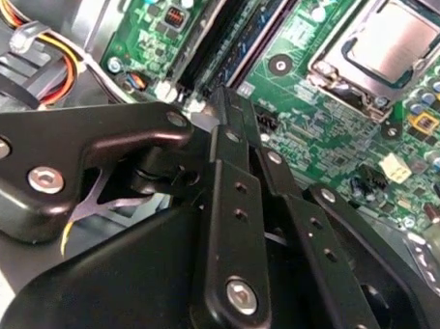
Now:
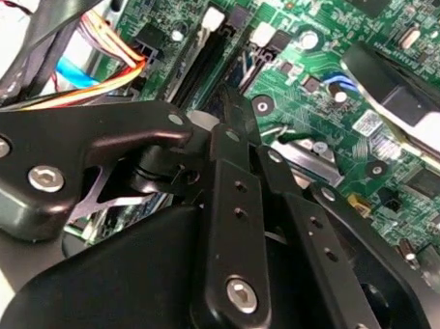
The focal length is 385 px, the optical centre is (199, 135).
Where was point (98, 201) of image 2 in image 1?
on the gripper
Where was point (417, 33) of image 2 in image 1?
out of view
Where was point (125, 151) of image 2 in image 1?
on the gripper
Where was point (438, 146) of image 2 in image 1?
out of view
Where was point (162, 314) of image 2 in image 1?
on the gripper
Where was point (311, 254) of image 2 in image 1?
on the gripper
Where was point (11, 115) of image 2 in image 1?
on the gripper
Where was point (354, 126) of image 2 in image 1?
out of view
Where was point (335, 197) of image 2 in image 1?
on the gripper
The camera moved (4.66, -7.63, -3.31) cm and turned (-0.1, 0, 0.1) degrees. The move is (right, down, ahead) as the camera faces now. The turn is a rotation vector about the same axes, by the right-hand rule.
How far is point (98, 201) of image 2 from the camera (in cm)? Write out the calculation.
Same point in image 1: it moves with the camera, so can't triangulate
Depth by eye ≈ 10.4 cm
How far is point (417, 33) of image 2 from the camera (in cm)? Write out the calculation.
Same point in image 1: out of view, so can't triangulate
Depth by eye ≈ 16.6 cm
